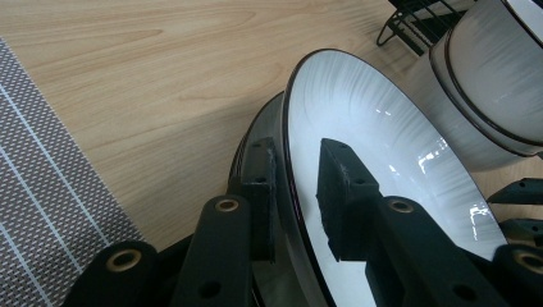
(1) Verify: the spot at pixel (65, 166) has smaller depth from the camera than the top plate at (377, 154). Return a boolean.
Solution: true
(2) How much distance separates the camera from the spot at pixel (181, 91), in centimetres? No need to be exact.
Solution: approx. 18 centimetres
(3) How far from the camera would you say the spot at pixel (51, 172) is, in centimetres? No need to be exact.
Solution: approx. 12 centimetres
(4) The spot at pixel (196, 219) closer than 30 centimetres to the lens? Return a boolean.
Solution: true
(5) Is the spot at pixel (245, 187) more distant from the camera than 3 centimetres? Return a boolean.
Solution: true
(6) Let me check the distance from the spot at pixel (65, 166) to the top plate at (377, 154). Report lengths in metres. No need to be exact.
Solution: approx. 0.18 metres
